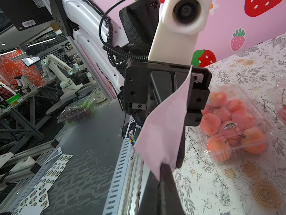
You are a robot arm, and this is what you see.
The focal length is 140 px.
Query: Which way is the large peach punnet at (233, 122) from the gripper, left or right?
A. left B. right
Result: B
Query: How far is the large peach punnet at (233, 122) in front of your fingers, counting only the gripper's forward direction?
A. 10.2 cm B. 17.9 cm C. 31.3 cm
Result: B
